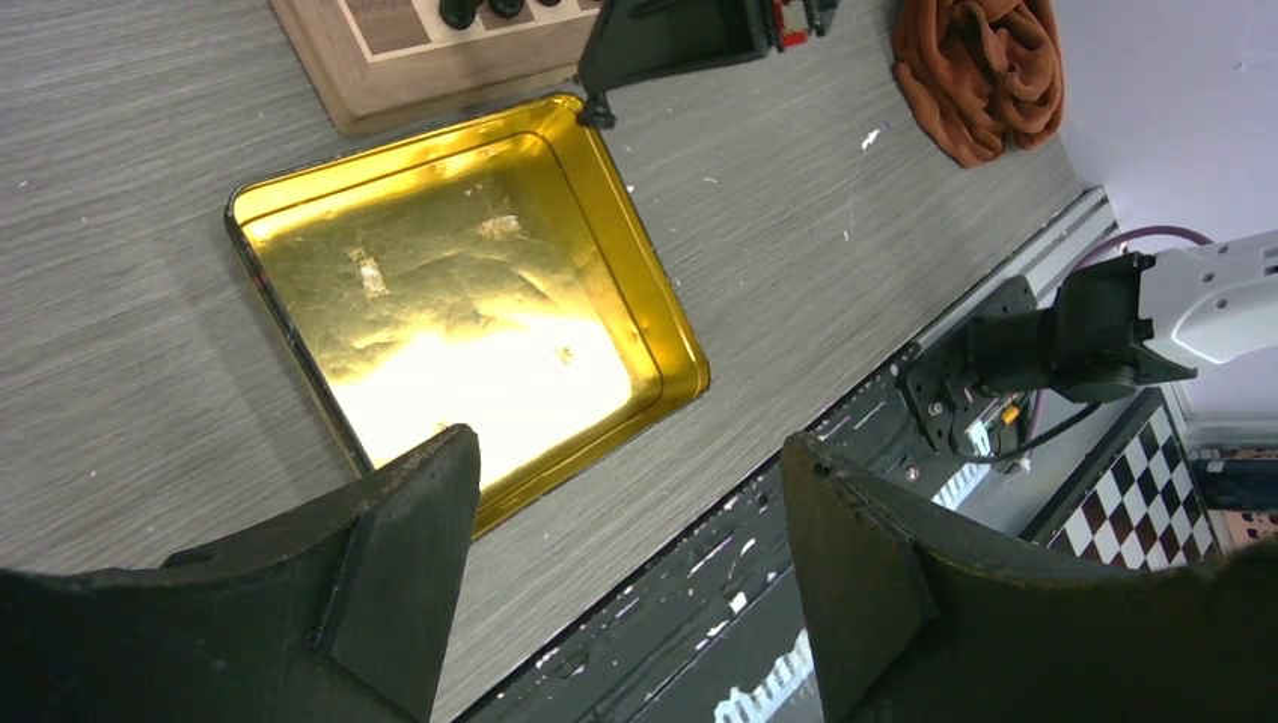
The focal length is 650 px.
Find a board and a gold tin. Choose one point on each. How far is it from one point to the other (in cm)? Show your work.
Board: at (401, 68), depth ≈ 30.7 cm
Gold tin: at (454, 267), depth ≈ 33.2 cm
Gap across the image ≈ 9.3 cm
Depth gap = 33.2 - 30.7 = 2.5 cm
Total distance = √(gap across the image² + depth gap²) = √(9.3² + 2.5²) = 9.6 cm
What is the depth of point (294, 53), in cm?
30.9
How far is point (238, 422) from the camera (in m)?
0.281
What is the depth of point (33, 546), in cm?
24.4
